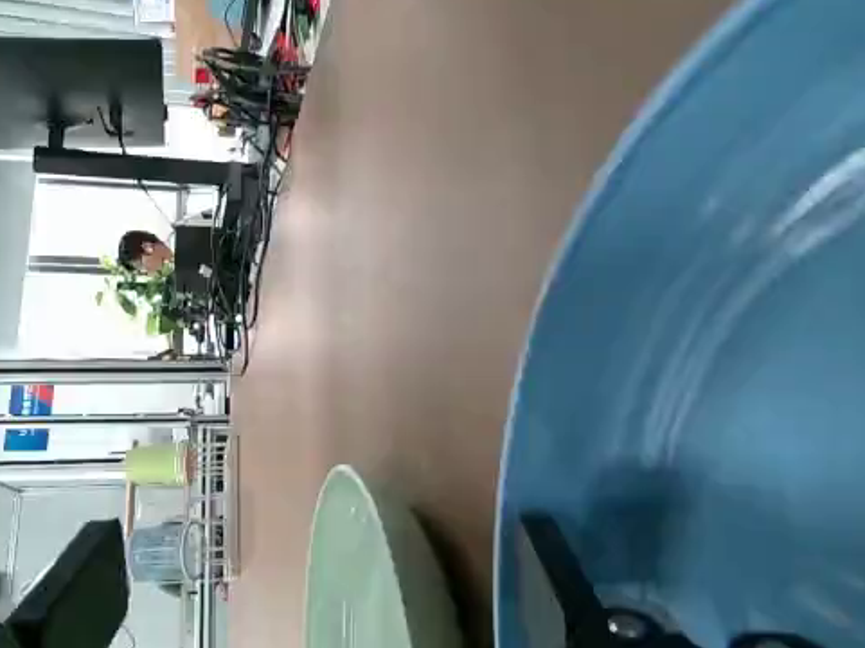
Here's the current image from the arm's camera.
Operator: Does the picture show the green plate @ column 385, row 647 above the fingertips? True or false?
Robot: False.
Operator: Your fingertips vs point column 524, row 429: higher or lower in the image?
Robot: Lower.
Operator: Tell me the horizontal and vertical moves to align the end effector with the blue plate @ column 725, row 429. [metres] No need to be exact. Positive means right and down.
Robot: (+0.07, -0.03)
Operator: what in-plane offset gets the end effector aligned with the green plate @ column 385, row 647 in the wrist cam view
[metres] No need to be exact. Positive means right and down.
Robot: (+0.02, +0.12)
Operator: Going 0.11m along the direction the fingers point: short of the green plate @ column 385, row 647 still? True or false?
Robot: True.
